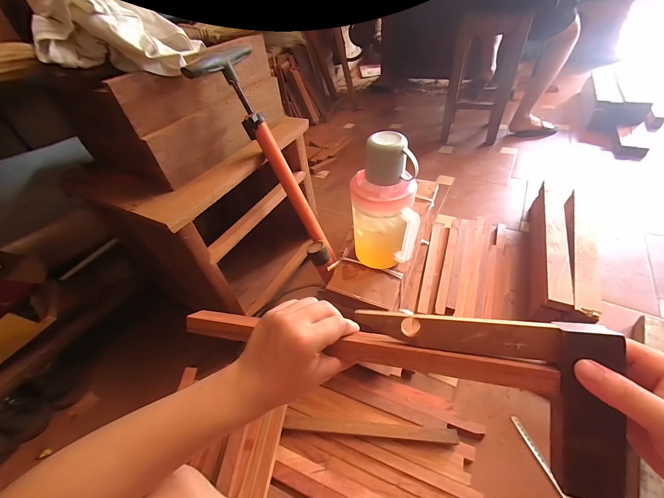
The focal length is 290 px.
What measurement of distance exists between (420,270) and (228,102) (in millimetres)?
702

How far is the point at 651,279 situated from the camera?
0.894m

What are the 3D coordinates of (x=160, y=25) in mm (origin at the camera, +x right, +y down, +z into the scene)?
(-310, -404, 518)

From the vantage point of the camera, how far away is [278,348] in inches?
10.19

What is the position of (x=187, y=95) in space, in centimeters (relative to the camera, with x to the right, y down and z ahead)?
(-28.4, -30.3, 56.6)

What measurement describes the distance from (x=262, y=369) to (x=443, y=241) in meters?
0.900

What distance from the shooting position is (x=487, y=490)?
584mm

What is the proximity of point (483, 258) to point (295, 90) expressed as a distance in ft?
5.288

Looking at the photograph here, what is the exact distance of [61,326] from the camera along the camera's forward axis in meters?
0.773

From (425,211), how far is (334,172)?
77.7cm

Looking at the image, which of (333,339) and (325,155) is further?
(325,155)

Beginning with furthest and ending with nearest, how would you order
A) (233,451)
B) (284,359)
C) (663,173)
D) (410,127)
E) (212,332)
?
(410,127) > (663,173) > (233,451) > (212,332) > (284,359)

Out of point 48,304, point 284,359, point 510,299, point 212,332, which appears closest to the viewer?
point 284,359

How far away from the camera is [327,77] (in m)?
2.257

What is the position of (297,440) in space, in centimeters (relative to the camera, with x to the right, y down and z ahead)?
(-7.7, 43.6, 65.2)

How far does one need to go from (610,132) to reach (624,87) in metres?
0.214

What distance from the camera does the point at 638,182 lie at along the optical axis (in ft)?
4.400

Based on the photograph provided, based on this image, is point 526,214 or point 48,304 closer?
point 48,304

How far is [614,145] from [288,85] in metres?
1.876

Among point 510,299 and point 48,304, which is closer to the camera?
point 48,304

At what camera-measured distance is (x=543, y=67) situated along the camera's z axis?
1.461 m

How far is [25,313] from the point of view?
0.667 m

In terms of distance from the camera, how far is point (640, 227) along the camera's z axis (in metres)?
1.080
